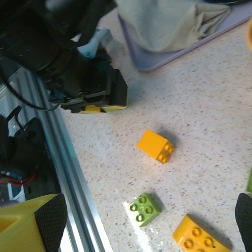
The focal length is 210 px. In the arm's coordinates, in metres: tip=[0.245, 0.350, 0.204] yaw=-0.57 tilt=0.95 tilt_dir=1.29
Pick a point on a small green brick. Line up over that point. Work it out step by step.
Small green brick: at (143, 206)
Spot straight below the gripper: (208, 216)
Offset right in the image ≈ -0.079 m
Offset up in the image ≈ 0.014 m
Image right, in the arm's axes = (cos(yaw), sin(yaw)) = (cos(-0.57), sin(-0.57)) = (0.842, -0.540)
Image up, in the arm's axes = (-sin(yaw), cos(yaw)) = (0.540, 0.842)
Move = offset right · image right + offset up · image up = -0.079 · (0.842, -0.540) + 0.014 · (0.540, 0.842) = (-0.059, 0.054) m
Goal = tip + move = (0.245, 0.350) + (-0.059, 0.054) = (0.186, 0.404) m
Length of the move = √((-0.059)² + 0.054²) = 0.080 m
Lined up to begin with (within 0.02 m)? 0.080 ≥ 0.02, so no
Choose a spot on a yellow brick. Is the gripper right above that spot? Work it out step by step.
Yellow brick: at (156, 145)
Spot straight below the gripper: (208, 216)
Offset right in the image ≈ -0.055 m
Offset up in the image ≈ 0.091 m
Image right, in the arm's axes = (cos(yaw), sin(yaw)) = (cos(-0.57), sin(-0.57)) = (0.842, -0.540)
Image up, in the arm's axes = (-sin(yaw), cos(yaw)) = (0.540, 0.842)
Move = offset right · image right + offset up · image up = -0.055 · (0.842, -0.540) + 0.091 · (0.540, 0.842) = (0.003, 0.106) m
Goal = tip + move = (0.245, 0.350) + (0.003, 0.106) = (0.248, 0.456) m
Length of the move = √(0.003² + 0.106²) = 0.106 m
Lined up (within 0.02 m)? 0.106 ≥ 0.02, so no
